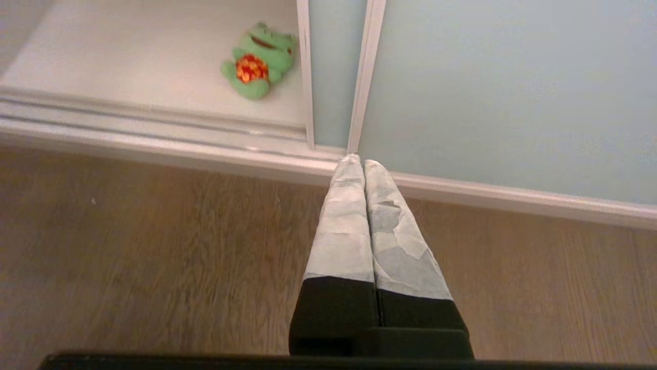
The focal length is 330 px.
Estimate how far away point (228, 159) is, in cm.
71.7
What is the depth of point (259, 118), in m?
0.73
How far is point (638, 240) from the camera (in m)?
0.75
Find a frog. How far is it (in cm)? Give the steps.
Position in the image: (263, 53)
Edges: (234, 89), (282, 33)
Size in pixels = √((282 − 234)² + (89 − 33)²) = 74 px
True size ≈ 16.4 cm
Depth = focal length × true size ÷ size in pixels = 330 × 16.4 ÷ 74 = 73.1 cm
